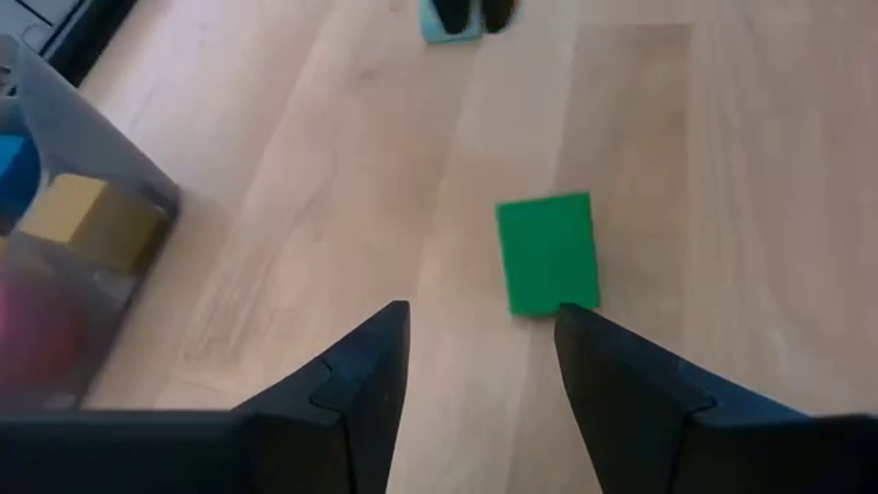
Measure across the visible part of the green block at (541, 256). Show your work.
Actual size: about 2.9 cm
Edges: (504, 262), (594, 249)
Size in the image = sqrt((594 - 504)^2 + (262 - 249)^2) = 91 px
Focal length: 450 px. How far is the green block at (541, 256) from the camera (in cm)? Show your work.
Depth = focal length * actual size / size in the image = 450 * 2.9 / 91 = 14.3 cm
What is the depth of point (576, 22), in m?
0.211
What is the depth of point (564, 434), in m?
0.139
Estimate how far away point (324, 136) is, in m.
0.217
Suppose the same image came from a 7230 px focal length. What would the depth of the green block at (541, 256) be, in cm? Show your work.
Depth = focal length * actual size / size in the image = 7230 * 2.9 / 91 = 230.4 cm
